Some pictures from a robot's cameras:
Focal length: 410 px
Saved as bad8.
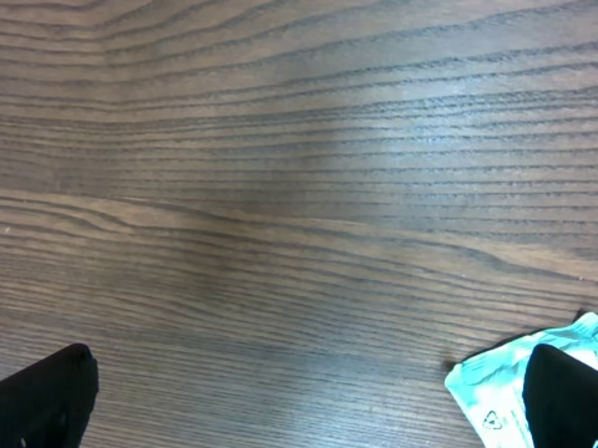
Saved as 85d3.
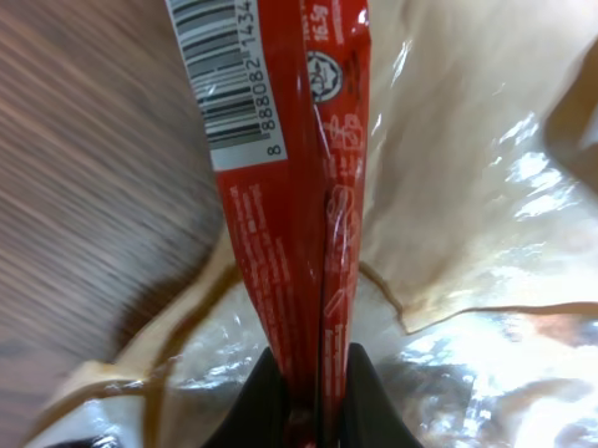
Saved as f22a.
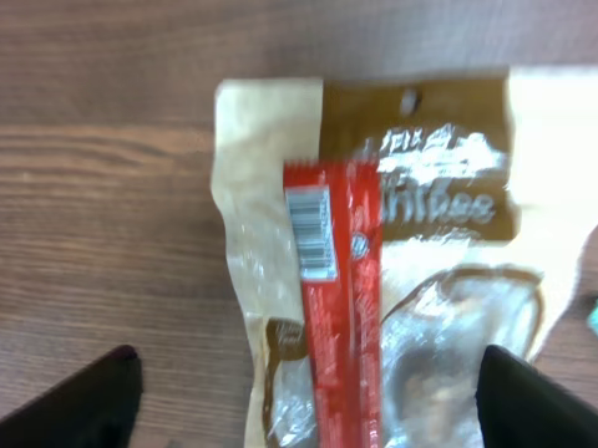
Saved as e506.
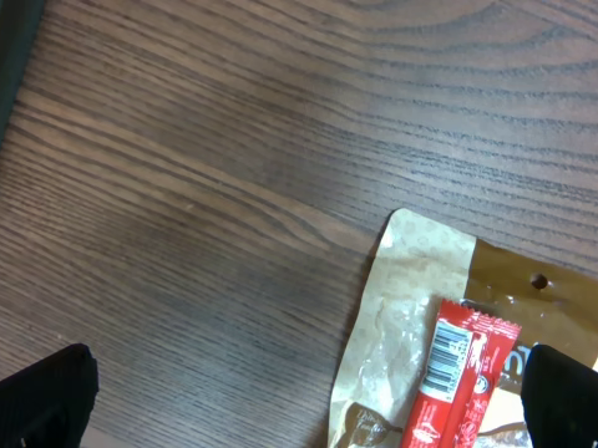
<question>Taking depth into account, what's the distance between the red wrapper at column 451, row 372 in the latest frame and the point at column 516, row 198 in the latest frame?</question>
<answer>8.9 cm</answer>
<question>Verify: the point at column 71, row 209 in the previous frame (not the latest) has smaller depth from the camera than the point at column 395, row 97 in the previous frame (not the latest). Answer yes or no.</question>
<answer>No</answer>
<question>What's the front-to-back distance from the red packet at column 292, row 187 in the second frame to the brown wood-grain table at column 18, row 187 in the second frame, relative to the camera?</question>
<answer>3.2 cm</answer>
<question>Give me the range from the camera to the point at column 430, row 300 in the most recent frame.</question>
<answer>18.5 cm</answer>
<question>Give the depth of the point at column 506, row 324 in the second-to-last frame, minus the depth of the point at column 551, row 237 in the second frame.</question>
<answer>4.6 cm</answer>
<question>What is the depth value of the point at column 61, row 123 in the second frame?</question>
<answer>10.0 cm</answer>
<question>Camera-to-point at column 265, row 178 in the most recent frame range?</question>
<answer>20.1 cm</answer>
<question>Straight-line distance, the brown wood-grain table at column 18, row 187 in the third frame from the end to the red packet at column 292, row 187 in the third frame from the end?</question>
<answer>7.9 cm</answer>
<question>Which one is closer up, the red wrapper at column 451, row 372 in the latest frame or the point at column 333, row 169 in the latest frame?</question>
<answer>The red wrapper at column 451, row 372 in the latest frame</answer>
